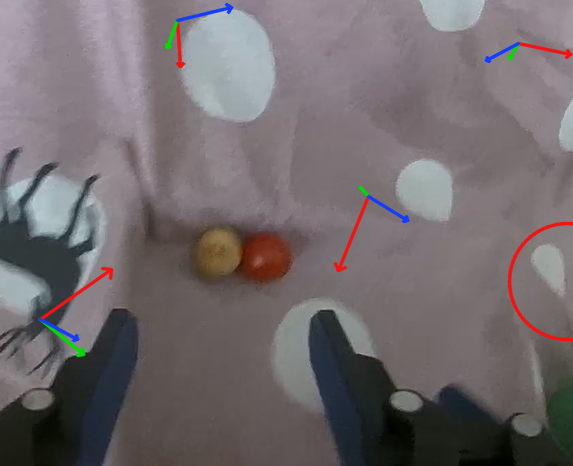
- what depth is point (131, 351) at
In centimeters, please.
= 10.2
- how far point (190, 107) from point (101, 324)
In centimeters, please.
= 12.1
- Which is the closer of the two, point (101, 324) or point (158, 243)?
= point (101, 324)
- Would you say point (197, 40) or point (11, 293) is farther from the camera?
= point (197, 40)
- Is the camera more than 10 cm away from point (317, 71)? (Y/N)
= Y
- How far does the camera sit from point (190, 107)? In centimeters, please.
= 21.3
